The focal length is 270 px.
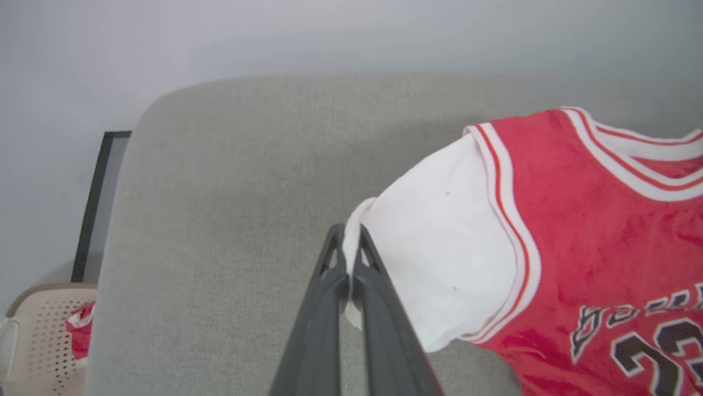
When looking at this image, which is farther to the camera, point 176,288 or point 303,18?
point 303,18

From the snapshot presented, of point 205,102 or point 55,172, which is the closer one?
point 205,102

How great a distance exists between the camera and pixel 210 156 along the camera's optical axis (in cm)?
29.9

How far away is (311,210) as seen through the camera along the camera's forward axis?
27.2 centimetres

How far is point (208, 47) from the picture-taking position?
402 mm

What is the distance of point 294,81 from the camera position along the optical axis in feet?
1.10

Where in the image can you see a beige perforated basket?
[38, 335]

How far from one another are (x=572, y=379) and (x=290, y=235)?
11.03 inches

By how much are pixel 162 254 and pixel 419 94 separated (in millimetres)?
332

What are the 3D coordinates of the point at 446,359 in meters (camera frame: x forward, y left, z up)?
(0.232, -0.085, -0.150)

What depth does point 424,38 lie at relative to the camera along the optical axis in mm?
381

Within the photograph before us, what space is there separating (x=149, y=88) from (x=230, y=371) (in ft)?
1.68

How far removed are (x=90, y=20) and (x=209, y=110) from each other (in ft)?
0.80

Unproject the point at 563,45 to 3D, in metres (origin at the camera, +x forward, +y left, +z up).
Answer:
(0.382, -0.316, 0.213)

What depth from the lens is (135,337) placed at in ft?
0.79

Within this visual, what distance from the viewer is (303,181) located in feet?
0.93

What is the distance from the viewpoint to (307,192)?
0.916 feet

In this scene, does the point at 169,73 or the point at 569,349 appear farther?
the point at 169,73
